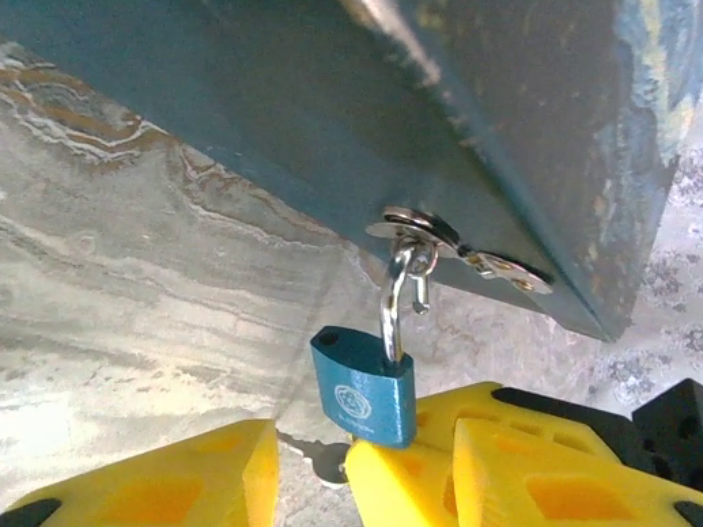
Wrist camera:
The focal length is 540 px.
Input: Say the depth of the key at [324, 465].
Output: Around 19 cm.
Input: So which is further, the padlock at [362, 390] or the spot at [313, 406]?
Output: The spot at [313, 406].
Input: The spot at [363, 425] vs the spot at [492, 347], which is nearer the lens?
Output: The spot at [363, 425].
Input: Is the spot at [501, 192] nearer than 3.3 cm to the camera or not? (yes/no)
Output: No.
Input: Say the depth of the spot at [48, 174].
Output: Around 9 cm.
